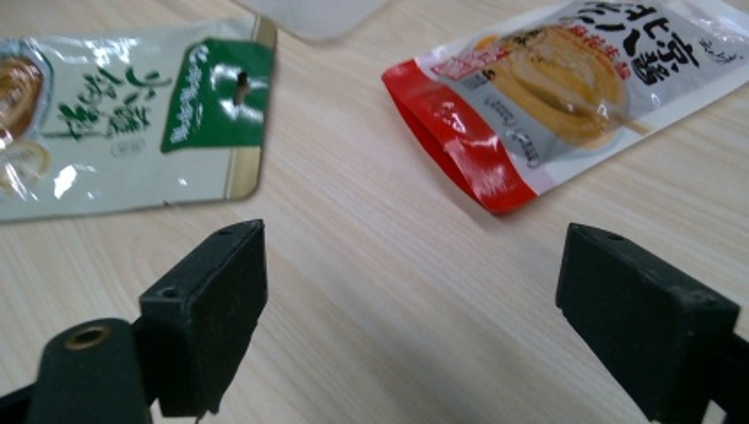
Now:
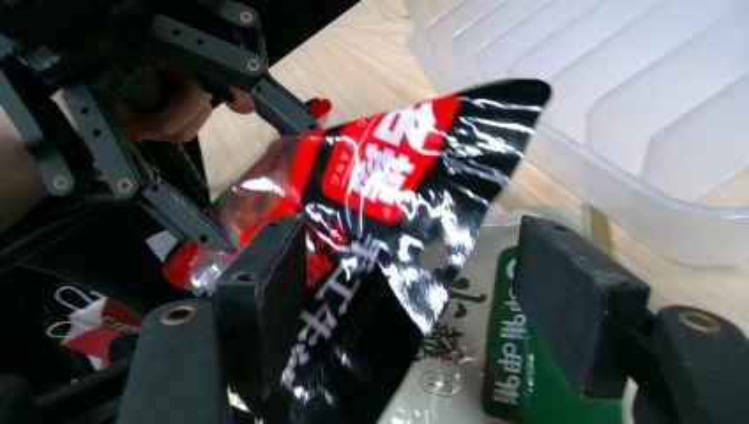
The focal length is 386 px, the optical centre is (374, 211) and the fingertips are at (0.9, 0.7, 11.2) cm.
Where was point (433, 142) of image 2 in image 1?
out of view
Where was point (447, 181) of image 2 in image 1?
out of view
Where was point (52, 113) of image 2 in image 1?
out of view
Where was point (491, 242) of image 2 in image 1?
[177, 42]
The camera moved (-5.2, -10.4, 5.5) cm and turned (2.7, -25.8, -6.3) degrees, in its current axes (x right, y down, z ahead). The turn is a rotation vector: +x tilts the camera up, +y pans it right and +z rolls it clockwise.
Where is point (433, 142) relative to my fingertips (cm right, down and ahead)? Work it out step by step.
In image 1: out of view, so can't triangulate
Estimated depth ≈ 10.6 cm
Right of the camera = (x - centre x) * depth / focal length = (433 - 374) * 10.6 / 386 = 1.6 cm
Down from the camera = (y - centre y) * depth / focal length = (142 - 211) * 10.6 / 386 = -1.9 cm
From the fingertips = (right, down, depth) - fingertips = (1.6, -1.9, 10.6) - (0.9, 0.7, 11.2) = (0.7, -2.6, -0.6) cm
Between the fingers? no
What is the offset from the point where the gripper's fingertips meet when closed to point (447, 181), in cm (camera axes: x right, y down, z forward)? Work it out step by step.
In image 1: out of view, so can't triangulate
Estimated depth ≈ 10.2 cm
Right of the camera = (x - centre x) * depth / focal length = (447 - 374) * 10.2 / 386 = 1.9 cm
Down from the camera = (y - centre y) * depth / focal length = (181 - 211) * 10.2 / 386 = -0.8 cm
From the fingertips = (right, down, depth) - fingertips = (1.9, -0.8, 10.2) - (0.9, 0.7, 11.2) = (1.0, -1.5, -1.0) cm
Between the fingers? maybe
